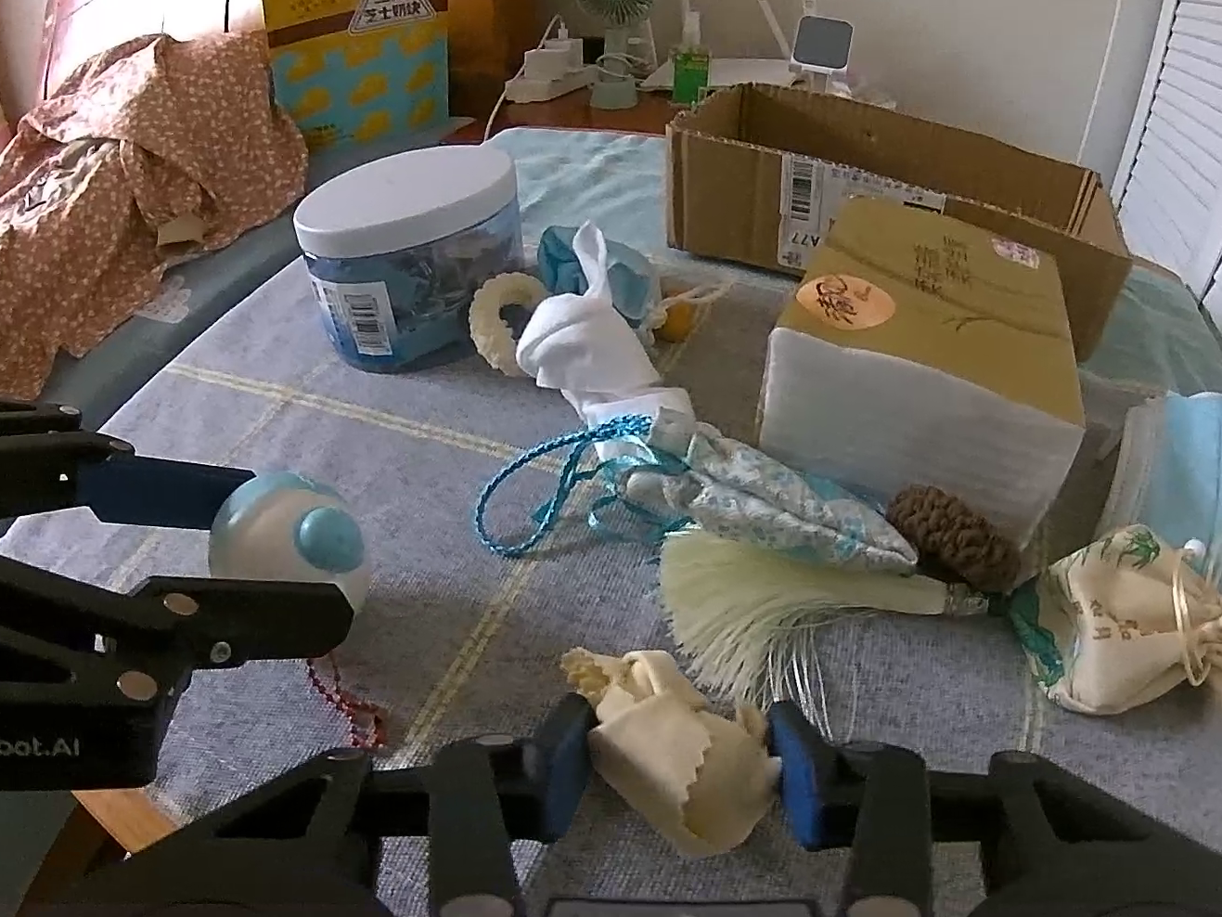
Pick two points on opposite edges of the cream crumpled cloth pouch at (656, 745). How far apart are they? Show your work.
Real size ≈ 2.5 cm
Endpoints: (613, 789), (705, 697)
Apparent size = sqrt((705 - 613)^2 + (789 - 697)^2) = 130 px
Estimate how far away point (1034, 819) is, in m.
0.07
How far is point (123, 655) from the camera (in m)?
0.09
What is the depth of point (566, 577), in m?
0.20
